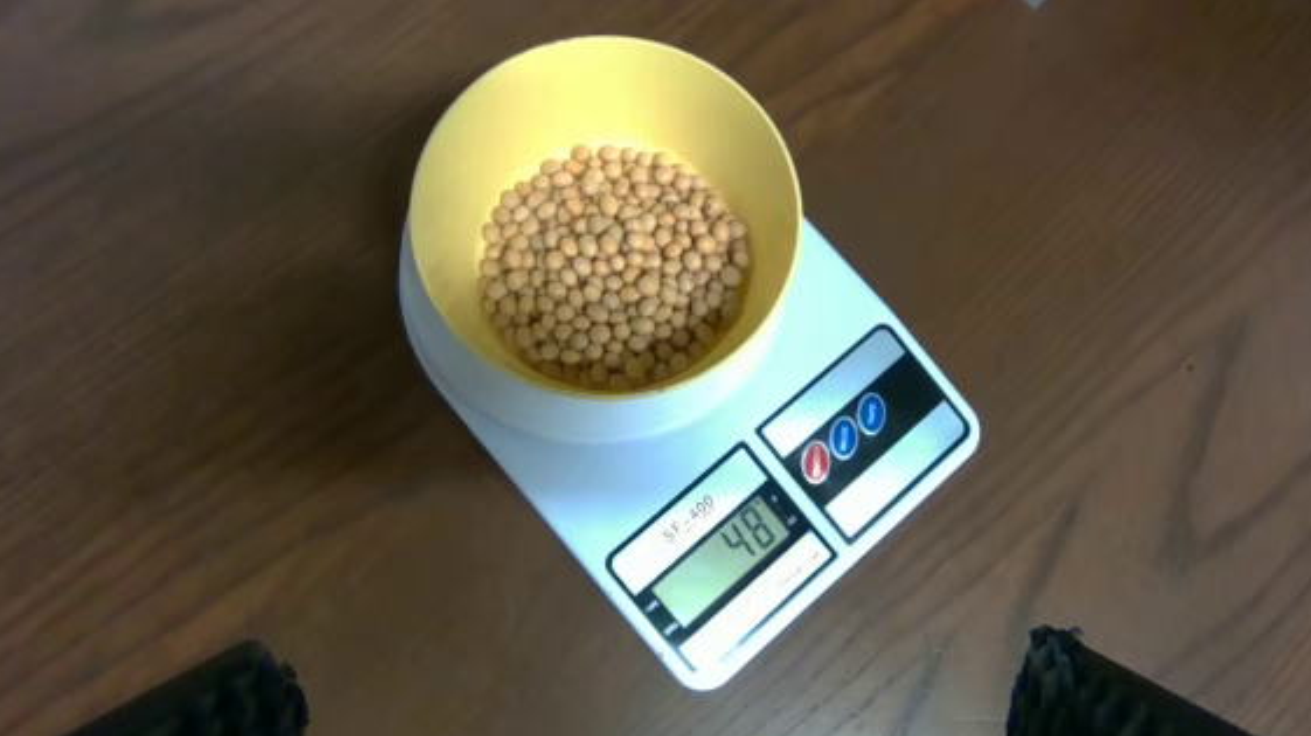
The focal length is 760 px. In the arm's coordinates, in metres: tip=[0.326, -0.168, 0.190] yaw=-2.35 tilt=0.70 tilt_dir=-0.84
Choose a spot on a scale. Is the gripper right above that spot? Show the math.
Scale: at (585, 503)
Going straight down, the gripper lands at: (633, 637)
Offset right in the picture ~ -0.017 m
Offset up in the picture ~ 0.046 m
Picture right, in the arm's axes = (cos(yaw), sin(yaw)) = (cos(-2.35), sin(-2.35)) = (-0.703, -0.711)
Picture up, in the arm's axes = (-sin(yaw), cos(yaw)) = (0.711, -0.703)
Move = offset right * picture right + offset up * picture up = -0.017 * (-0.703, -0.711) + 0.046 * (0.711, -0.703) = (0.045, -0.020) m
Goal = tip + move = (0.326, -0.168) + (0.045, -0.020) = (0.371, -0.188) m
Distance to move = sqrt(0.045**2 + (-0.020)**2) = 0.049 m
Lined up (within 0.02 m)? 0.049 >= 0.02, so no
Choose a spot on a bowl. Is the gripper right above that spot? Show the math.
Bowl: at (606, 92)
Going straight down, the gripper lands at: (633, 637)
Offset right in the picture ~ -0.012 m
Offset up in the picture ~ 0.180 m
Picture right, in the arm's axes = (cos(yaw), sin(yaw)) = (cos(-2.35), sin(-2.35)) = (-0.703, -0.711)
Picture up, in the arm's axes = (-sin(yaw), cos(yaw)) = (0.711, -0.703)
Move = offset right * picture right + offset up * picture up = -0.012 * (-0.703, -0.711) + 0.180 * (0.711, -0.703) = (0.136, -0.118) m
Goal = tip + move = (0.326, -0.168) + (0.136, -0.118) = (0.462, -0.286) m
Distance to move = sqrt(0.136**2 + (-0.118)**2) = 0.180 m
Lined up (within 0.02 m)? 0.180 >= 0.02, so no
